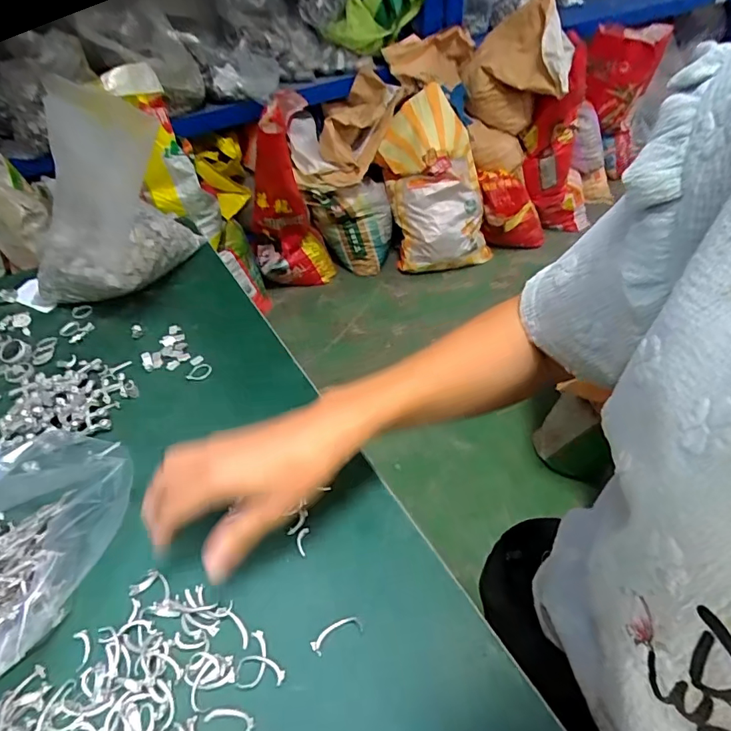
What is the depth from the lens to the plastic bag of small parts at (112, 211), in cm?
50.9
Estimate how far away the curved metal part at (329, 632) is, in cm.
30.3
